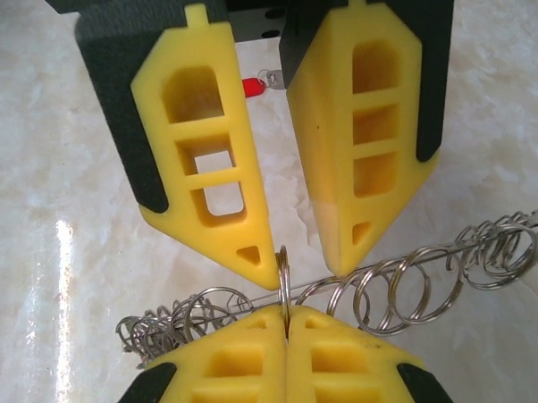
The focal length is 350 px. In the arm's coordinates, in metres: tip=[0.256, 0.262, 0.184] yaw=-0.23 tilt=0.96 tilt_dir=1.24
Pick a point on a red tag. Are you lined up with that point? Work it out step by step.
Red tag: at (255, 88)
Where the gripper would land if lowered vertically: (251, 361)
Offset right in the picture ≈ -0.007 m
Offset up in the picture ≈ 0.245 m
Picture right, in the arm's axes = (cos(yaw), sin(yaw)) = (cos(-0.23), sin(-0.23)) = (0.974, -0.228)
Picture up, in the arm's axes = (-sin(yaw), cos(yaw)) = (0.228, 0.974)
Move = offset right × picture right + offset up × picture up = -0.007 × (0.974, -0.228) + 0.245 × (0.228, 0.974) = (0.049, 0.240) m
Target = tip + move = (0.256, 0.262) + (0.049, 0.240) = (0.305, 0.502) m
Length of the move = √(0.049² + 0.240²) = 0.245 m
Lined up (within 0.02 m)? 0.245 ≥ 0.02, so no
